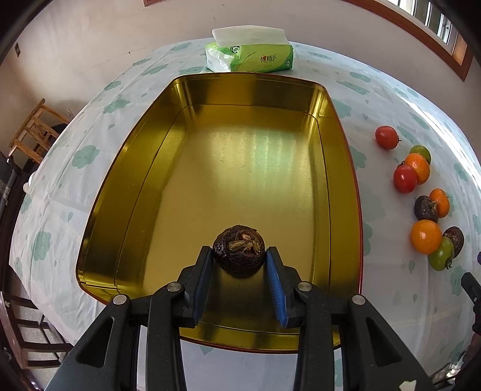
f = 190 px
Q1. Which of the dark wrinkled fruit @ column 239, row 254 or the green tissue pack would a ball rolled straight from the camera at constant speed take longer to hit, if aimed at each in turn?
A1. the green tissue pack

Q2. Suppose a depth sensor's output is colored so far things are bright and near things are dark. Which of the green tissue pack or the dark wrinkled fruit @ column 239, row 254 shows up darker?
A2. the dark wrinkled fruit

